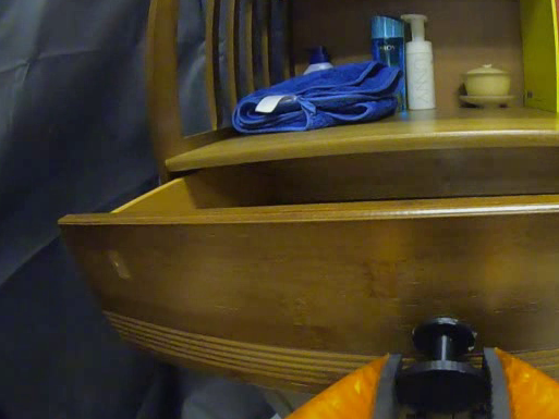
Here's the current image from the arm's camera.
camera to the spot at pixel 177,266 longer than camera to the spot at pixel 391,146? Write 1 for yes and 0 for no. Answer: 0
How far away from the viewer does the blue towel at 314,100 sit? Answer: 14.8 inches
Say the depth of the drawer at 444,272. Answer: 5.5 inches
Is the spot at pixel 292,237 located more distant from the camera compared to the spot at pixel 486,237? Write 1 for yes and 0 for no. Answer: 1
For this image, determine the depth of the spot at pixel 267,241. Answer: 6.8 inches
Is the spot at pixel 336,110 located more distant from the camera compared to the spot at pixel 503,224? Write 1 for yes and 0 for no. Answer: 1
